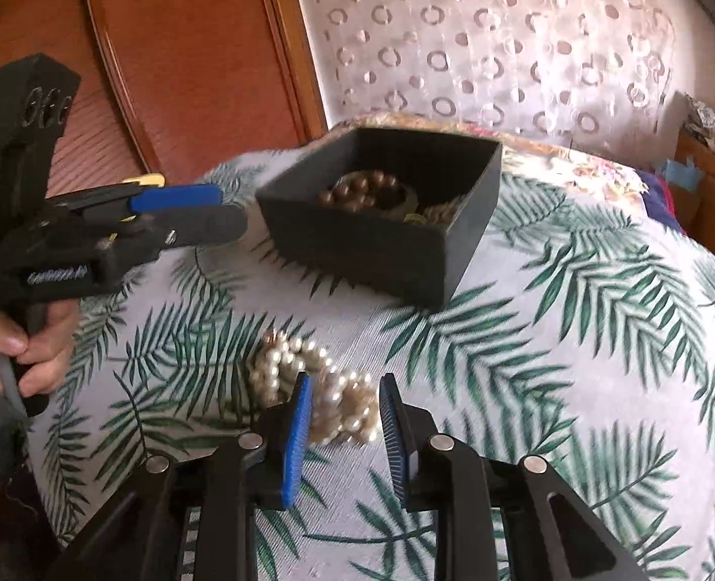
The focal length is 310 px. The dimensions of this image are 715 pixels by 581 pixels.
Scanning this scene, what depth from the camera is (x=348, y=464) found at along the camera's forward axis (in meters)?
0.12

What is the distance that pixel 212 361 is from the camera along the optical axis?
0.553 feet

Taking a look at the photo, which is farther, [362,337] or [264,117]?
[264,117]

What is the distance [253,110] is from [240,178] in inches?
34.06

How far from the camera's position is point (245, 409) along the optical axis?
0.472 feet

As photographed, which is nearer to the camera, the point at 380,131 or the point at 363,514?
the point at 363,514

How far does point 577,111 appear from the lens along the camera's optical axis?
4.070 ft

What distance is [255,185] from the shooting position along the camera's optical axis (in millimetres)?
331

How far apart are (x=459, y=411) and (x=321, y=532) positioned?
80 millimetres

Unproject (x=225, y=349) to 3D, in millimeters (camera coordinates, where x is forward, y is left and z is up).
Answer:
(174, 80, -35)

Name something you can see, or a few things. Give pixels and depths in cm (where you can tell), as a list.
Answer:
- heaped cream pearl bead strand [317,395]
- palm-leaf printed bedcover [549,370]: 12.9 cm

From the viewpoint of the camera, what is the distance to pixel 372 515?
0.331 ft

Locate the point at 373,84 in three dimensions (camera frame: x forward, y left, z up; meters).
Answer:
(1.788, -0.119, 1.413)

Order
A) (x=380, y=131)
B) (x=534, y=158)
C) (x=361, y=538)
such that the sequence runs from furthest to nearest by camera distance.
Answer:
1. (x=534, y=158)
2. (x=380, y=131)
3. (x=361, y=538)

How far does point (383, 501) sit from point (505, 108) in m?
2.05

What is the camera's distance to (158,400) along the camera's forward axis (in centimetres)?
15.3

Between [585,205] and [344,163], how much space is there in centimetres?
21.8

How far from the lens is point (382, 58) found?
5.287ft
